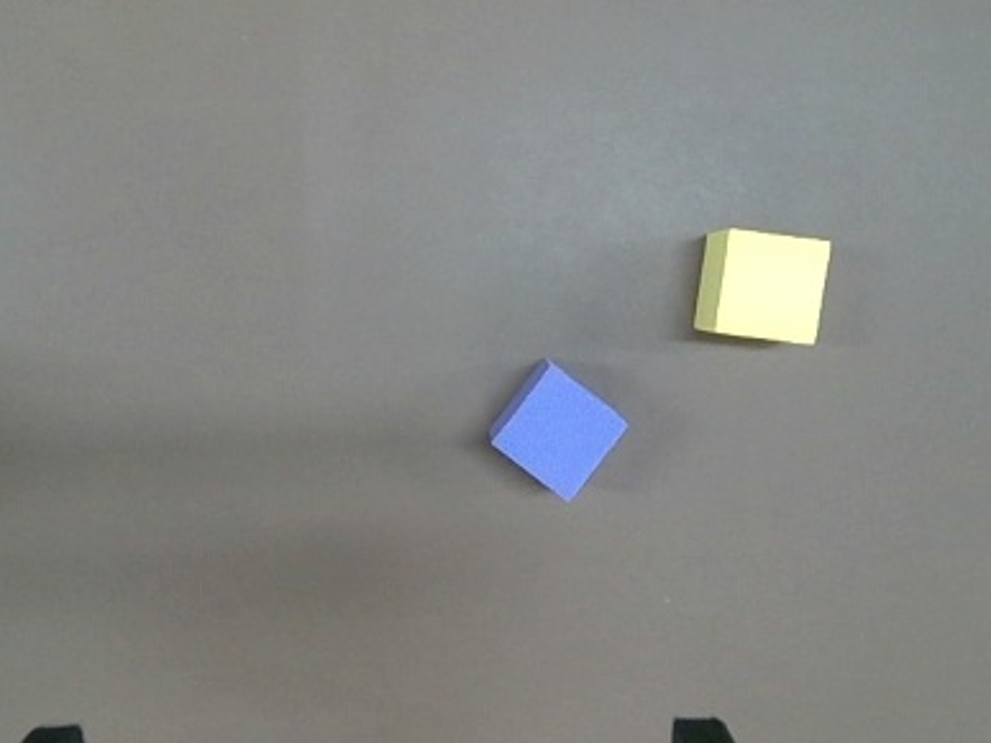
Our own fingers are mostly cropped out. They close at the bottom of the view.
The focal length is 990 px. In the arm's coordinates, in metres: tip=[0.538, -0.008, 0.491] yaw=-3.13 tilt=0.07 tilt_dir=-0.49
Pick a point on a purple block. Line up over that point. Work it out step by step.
Purple block: at (556, 426)
Spot straight below the gripper: (466, 405)
Error right in the image ≈ 0.055 m
Error up in the image ≈ -0.007 m
Image right, in the arm's axes = (cos(yaw), sin(yaw)) = (cos(-3.13), sin(-3.13)) = (-1.000, -0.012)
Image up, in the arm's axes = (-sin(yaw), cos(yaw)) = (0.012, -1.000)
Move = error right × image right + error up × image up = 0.055 × (-1.000, -0.012) + (-0.007) × (0.012, -1.000) = (-0.055, 0.006) m
New position = tip + move = (0.538, -0.008) + (-0.055, 0.006) = (0.483, -0.002) m
Distance to move = √((-0.055)² + 0.006²) = 0.055 m
Lined up already (within 0.02 m)? 0.055 ≥ 0.02, so no
